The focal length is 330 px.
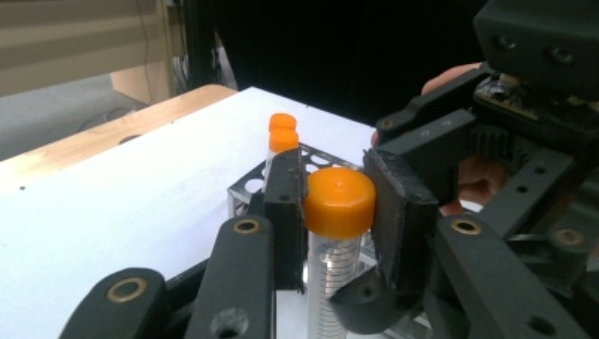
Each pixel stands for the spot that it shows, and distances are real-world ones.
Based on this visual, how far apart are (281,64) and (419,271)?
1332 mm

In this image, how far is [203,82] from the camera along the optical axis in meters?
1.508

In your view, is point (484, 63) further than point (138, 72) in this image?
No

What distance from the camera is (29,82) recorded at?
1.271 m

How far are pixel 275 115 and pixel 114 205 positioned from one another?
206 mm

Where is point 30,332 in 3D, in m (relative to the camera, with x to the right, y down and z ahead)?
(-0.187, 0.113, 0.224)

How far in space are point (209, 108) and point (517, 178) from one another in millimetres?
502

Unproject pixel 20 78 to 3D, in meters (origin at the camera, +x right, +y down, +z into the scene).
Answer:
(-1.071, -0.349, 1.242)

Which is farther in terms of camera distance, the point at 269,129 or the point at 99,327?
the point at 269,129

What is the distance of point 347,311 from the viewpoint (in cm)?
9.6

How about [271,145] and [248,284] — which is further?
[271,145]

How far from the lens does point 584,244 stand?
8.7 centimetres

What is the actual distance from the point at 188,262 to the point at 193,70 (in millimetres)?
1369

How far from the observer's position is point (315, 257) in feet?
0.309

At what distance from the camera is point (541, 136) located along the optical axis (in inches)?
4.64

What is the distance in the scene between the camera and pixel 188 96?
2.012ft

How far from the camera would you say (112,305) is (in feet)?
0.180

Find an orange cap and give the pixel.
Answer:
[341,200]
